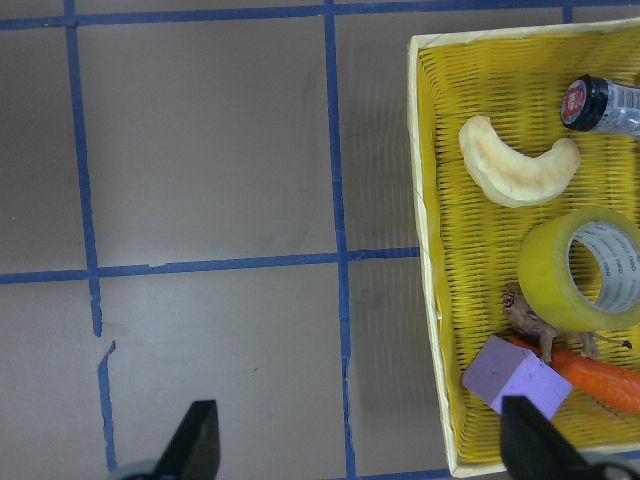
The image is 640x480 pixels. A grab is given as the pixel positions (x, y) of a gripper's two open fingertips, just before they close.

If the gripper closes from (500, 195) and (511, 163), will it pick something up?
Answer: No

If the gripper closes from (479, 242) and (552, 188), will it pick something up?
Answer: No

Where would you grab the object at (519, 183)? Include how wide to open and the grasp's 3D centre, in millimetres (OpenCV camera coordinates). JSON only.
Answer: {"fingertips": [[500, 218], [518, 141]], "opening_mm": 73, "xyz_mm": [177, -58, 437]}

